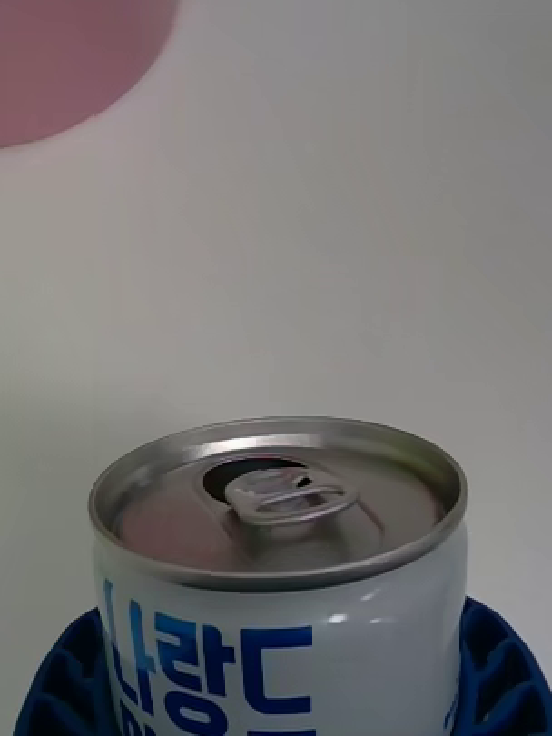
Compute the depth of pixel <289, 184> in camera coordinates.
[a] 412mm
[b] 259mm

b

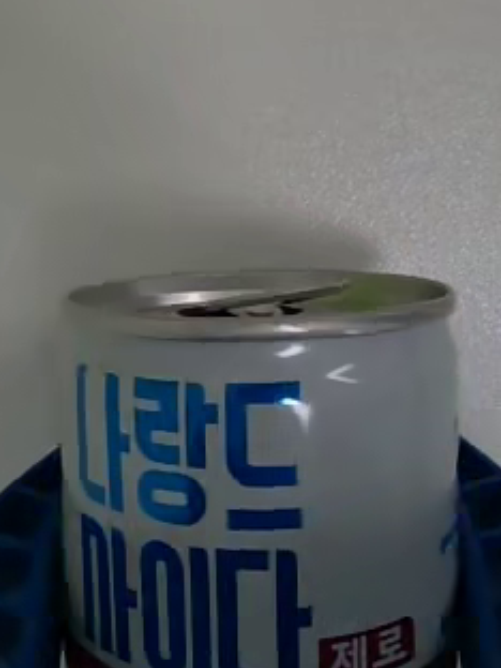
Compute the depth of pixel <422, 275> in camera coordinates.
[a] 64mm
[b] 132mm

b

